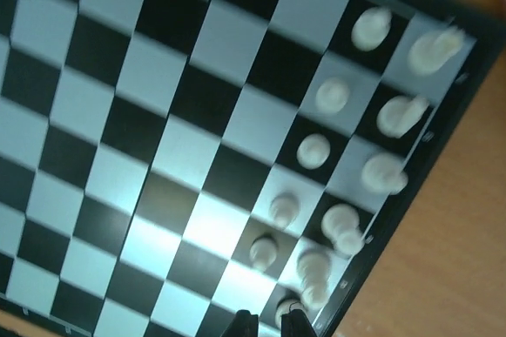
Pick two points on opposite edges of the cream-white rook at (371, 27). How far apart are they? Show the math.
True span ~ 1.6 cm
Endpoints: (359, 18), (385, 38)
Span in pixels = sqrt((385 - 359)**2 + (38 - 18)**2) = 33 px
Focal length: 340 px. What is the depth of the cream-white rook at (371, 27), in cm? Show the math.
Distance from the camera = focal length * true span / span in pixels = 340 * 1.6 / 33 = 16.5 cm
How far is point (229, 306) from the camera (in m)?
0.214
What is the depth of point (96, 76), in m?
0.185
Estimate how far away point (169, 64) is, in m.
0.180
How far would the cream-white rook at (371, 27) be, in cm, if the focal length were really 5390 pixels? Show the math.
Distance from the camera = focal length * true span / span in pixels = 5390 * 1.6 / 33 = 261.3 cm
